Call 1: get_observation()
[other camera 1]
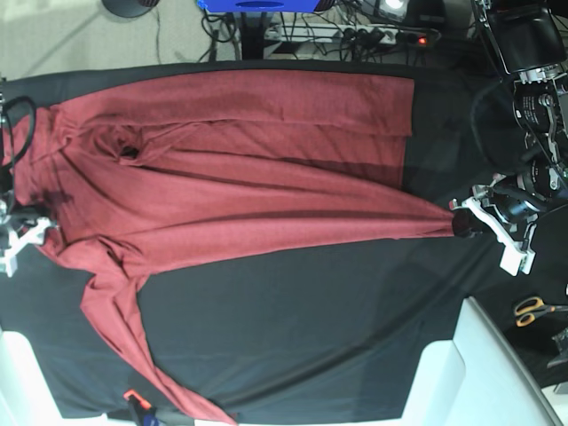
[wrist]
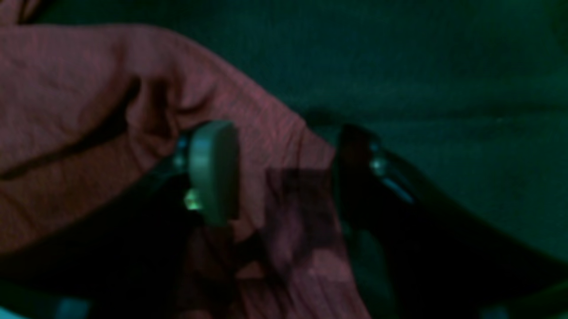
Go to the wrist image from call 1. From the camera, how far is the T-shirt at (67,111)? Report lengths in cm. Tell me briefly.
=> Estimated at 10.0cm.
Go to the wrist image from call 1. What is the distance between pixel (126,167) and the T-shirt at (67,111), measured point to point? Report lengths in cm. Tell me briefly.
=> Straight line: 3.2cm.
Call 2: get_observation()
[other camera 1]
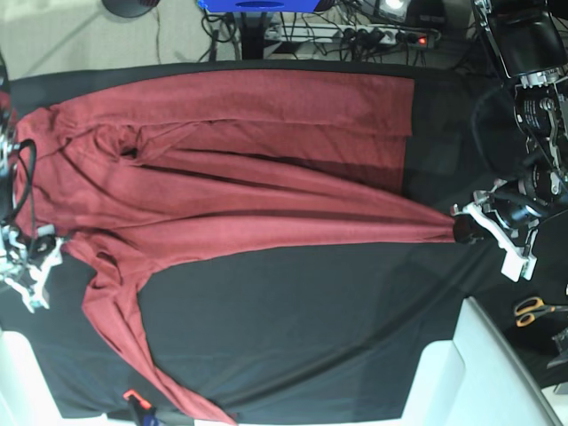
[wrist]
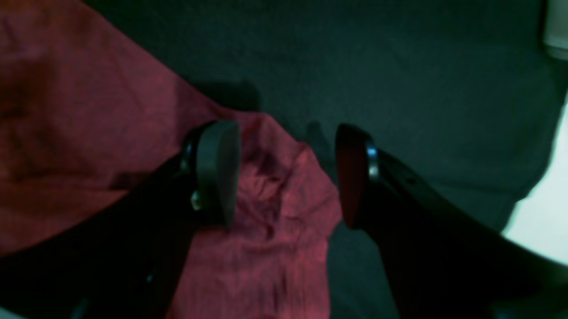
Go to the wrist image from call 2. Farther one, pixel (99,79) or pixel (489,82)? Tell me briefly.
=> Pixel (489,82) is the farther one.
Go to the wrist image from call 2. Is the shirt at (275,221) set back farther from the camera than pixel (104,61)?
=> Yes.
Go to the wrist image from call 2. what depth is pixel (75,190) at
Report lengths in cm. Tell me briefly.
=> Around 12.0cm.
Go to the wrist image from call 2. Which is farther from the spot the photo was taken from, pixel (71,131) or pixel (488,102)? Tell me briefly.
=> Pixel (488,102), by depth.
